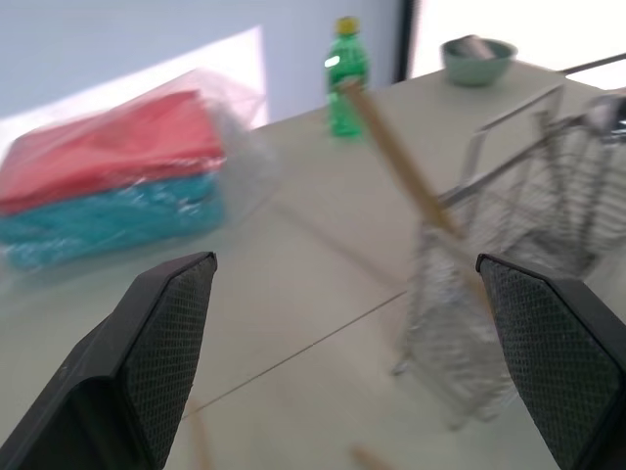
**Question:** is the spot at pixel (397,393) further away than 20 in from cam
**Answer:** No

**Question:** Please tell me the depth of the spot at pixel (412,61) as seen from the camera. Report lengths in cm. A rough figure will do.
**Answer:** It's about 99 cm away.

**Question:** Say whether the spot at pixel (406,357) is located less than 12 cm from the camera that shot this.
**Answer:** No

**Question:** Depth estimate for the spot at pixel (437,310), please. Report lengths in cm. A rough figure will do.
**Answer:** Its depth is about 32 cm.

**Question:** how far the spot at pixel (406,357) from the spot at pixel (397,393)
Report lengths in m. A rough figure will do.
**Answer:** Roughly 0.03 m.

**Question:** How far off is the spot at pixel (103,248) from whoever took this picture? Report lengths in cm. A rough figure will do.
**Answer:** I'd estimate 42 cm.

